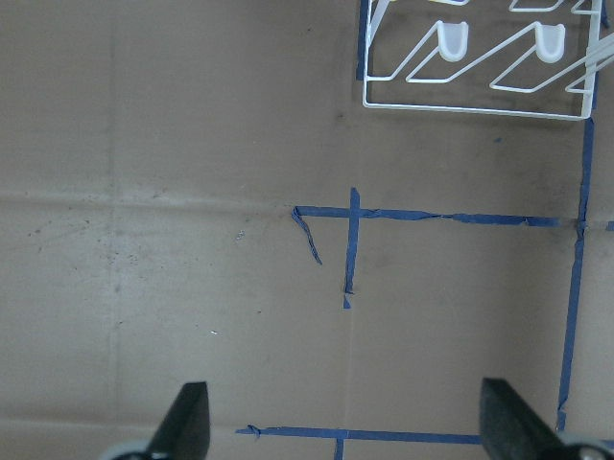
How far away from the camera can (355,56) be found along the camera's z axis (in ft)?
1.486

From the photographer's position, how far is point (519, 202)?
46.6 centimetres

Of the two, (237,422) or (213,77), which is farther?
(237,422)

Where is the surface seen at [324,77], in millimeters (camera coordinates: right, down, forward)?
(16, -156, 455)

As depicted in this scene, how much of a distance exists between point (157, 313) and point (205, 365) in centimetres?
7.6

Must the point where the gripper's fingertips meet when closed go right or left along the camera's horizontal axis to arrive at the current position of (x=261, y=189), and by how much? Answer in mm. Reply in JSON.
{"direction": "left", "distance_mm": 61}

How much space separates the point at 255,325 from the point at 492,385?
0.361 meters

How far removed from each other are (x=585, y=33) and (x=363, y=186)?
27.4cm

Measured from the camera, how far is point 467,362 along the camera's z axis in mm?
479

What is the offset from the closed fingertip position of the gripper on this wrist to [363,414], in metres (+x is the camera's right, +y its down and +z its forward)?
(0.047, 0.143, 0.323)

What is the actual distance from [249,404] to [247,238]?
0.596ft

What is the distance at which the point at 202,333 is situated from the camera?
18.75 inches

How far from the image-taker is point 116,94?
0.455 metres

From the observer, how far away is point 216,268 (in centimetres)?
47.1

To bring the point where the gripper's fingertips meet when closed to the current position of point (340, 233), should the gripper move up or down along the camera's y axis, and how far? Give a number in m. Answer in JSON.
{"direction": "up", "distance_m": 0.054}

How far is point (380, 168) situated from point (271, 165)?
112 mm

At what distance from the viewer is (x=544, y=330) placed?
47.7 cm

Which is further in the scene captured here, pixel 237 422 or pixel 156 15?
pixel 237 422

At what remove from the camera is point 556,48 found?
0.965ft

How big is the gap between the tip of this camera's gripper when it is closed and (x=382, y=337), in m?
0.329

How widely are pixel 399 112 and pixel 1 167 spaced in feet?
1.365

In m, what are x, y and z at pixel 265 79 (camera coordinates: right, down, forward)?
(-0.045, -0.154, 0.455)

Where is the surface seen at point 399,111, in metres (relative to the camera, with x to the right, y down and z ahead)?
(0.093, -0.122, 0.458)

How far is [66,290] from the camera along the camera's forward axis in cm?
47.2
